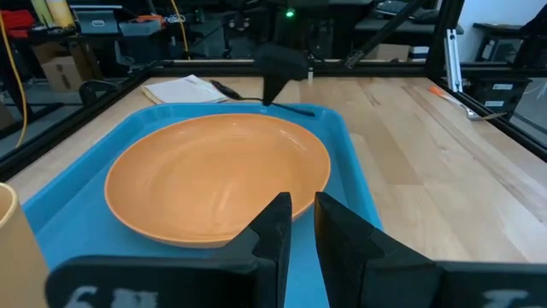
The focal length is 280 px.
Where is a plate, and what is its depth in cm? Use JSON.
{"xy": [194, 180], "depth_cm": 34.7}
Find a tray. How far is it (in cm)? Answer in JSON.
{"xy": [74, 225], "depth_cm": 28.5}
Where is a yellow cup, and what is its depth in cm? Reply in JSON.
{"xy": [23, 268], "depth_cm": 15.7}
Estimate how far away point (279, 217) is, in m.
0.081
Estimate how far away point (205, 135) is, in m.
0.409
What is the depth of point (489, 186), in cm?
33.9
